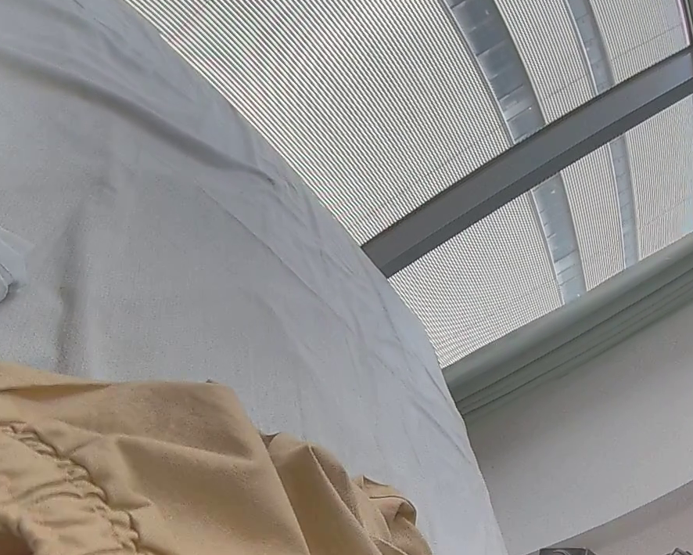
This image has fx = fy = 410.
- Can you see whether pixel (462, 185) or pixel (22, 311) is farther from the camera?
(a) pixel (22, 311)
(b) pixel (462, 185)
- b
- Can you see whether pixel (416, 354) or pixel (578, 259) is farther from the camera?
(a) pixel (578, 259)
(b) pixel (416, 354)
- a
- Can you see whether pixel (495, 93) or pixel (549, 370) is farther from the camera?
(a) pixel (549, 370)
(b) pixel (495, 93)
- a
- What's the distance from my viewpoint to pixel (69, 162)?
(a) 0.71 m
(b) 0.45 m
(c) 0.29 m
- c
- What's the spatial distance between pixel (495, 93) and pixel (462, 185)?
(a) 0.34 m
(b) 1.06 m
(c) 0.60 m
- a
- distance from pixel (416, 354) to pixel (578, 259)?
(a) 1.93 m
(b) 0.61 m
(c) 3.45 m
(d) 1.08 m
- d
